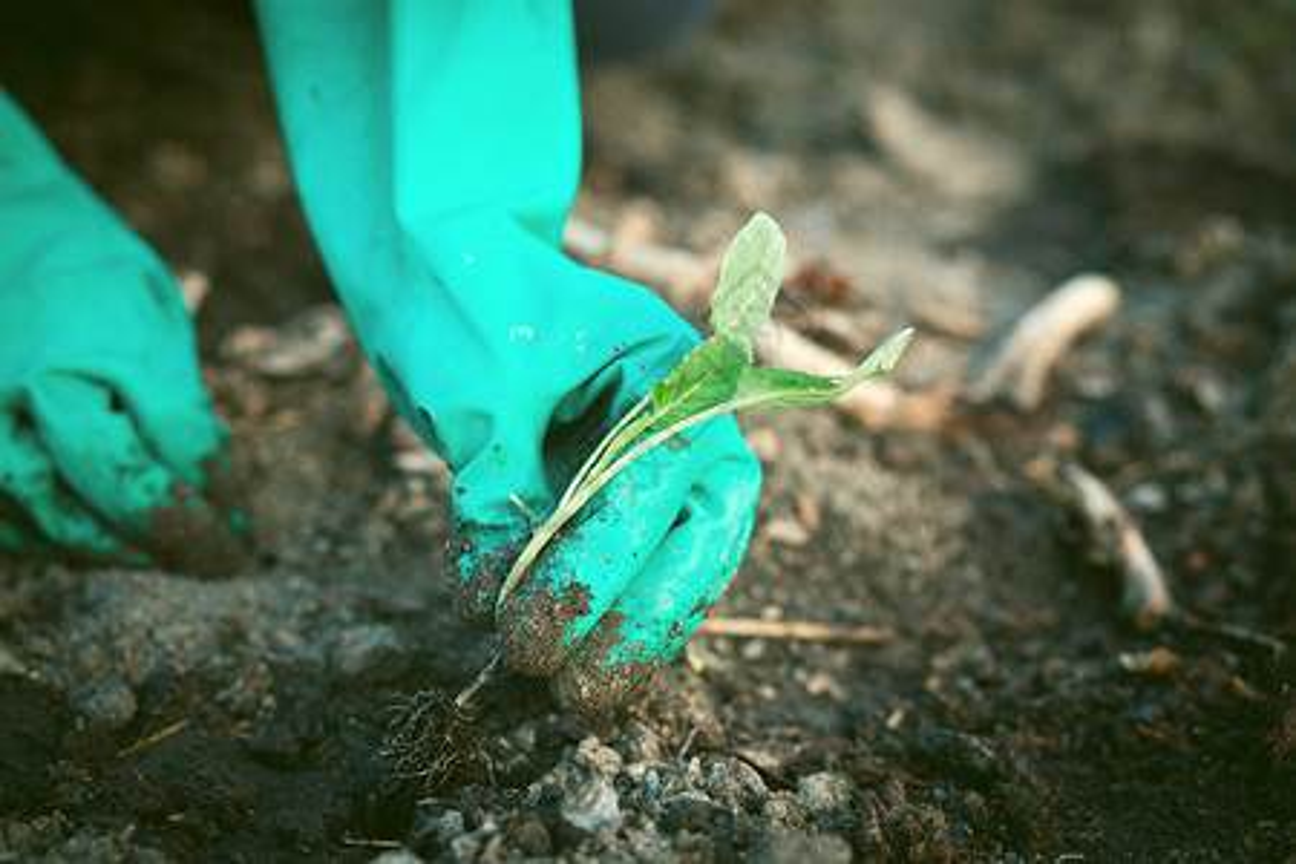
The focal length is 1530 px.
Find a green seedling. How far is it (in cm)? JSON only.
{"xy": [709, 381], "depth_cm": 45.7}
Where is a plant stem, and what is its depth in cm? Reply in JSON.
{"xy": [591, 491], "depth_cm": 47.0}
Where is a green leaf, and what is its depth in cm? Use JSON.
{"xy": [813, 384], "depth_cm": 45.5}
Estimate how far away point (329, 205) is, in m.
0.556
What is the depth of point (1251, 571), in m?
0.603
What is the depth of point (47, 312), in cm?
58.3
